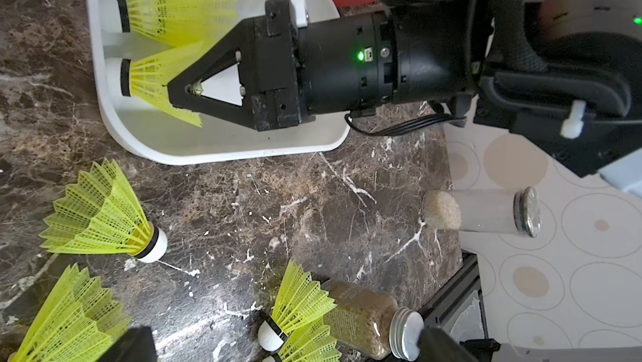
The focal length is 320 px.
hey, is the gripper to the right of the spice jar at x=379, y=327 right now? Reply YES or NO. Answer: NO
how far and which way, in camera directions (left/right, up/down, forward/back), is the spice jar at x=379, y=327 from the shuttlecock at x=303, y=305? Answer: Right: 7.4 centimeters / down: 1.9 centimeters / back: 0.1 centimeters
